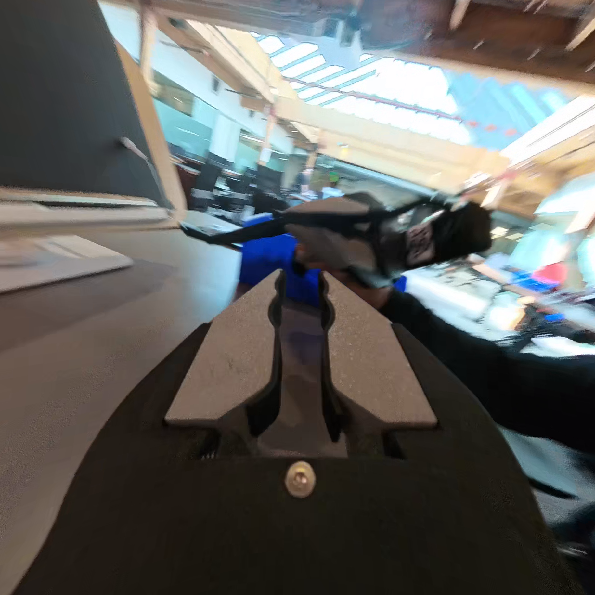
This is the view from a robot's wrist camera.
Input: What's the 3D distance the spot at pixel column 484, row 13 to the spot at pixel column 332, row 453 (metres)? No need to be exact.
Output: 4.9
Input: Which is the closer of the two, the spot at pixel column 272, row 406 or the spot at pixel column 484, row 13?
Output: spot at pixel column 272, row 406
Input: In this image, which is closer: the spot at pixel column 86, row 88 or the spot at pixel column 482, row 321?
Output: spot at pixel column 86, row 88
Input: please estimate depth for the spot at pixel column 243, row 16
In metres, please. No need to be exact.
Output: 3.9
Input: what depth is the spot at pixel column 332, row 453 at
In metres, please. No need to be exact.
Output: 0.2
